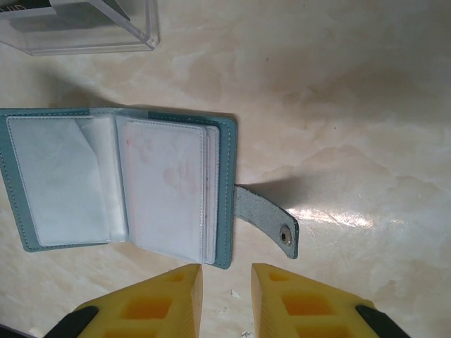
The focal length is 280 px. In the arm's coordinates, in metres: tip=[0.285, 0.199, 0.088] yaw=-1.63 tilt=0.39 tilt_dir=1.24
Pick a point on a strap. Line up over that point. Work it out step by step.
Strap: pixel (266, 216)
Where the gripper would land: (276, 188)
Error right in the picture ≈ -0.002 m
Error up in the picture ≈ -0.012 m
Picture right, in the arm's axes = (cos(yaw), sin(yaw)) = (cos(-1.63), sin(-1.63)) = (-0.059, -0.998)
Picture up, in the arm's axes = (-sin(yaw), cos(yaw)) = (0.998, -0.059)
Move = error right × picture right + error up × picture up = -0.002 × (-0.059, -0.998) + (-0.012) × (0.998, -0.059) = (-0.012, 0.003) m
New position = tip + move = (0.285, 0.199) + (-0.012, 0.003) = (0.273, 0.202) m
Distance to move = √((-0.012)² + 0.003²) = 0.012 m
Already lined up (within 0.02 m)? 0.012 < 0.02, so yes
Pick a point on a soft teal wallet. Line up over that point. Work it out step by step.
Soft teal wallet: pixel (94, 176)
Where the gripper would land: (276, 188)
Error right in the picture ≈ -0.124 m
Error up in the picture ≈ -0.003 m
Picture right, in the arm's axes = (cos(yaw), sin(yaw)) = (cos(-1.63), sin(-1.63)) = (-0.059, -0.998)
Picture up, in the arm's axes = (-sin(yaw), cos(yaw)) = (0.998, -0.059)
Move = error right × picture right + error up × picture up = -0.124 × (-0.059, -0.998) + (-0.003) × (0.998, -0.059) = (0.004, 0.124) m
New position = tip + move = (0.285, 0.199) + (0.004, 0.124) = (0.289, 0.323) m
Distance to move = √(0.004² + 0.124²) = 0.124 m
Already lined up (within 0.02 m)? 0.124 ≥ 0.02, so no
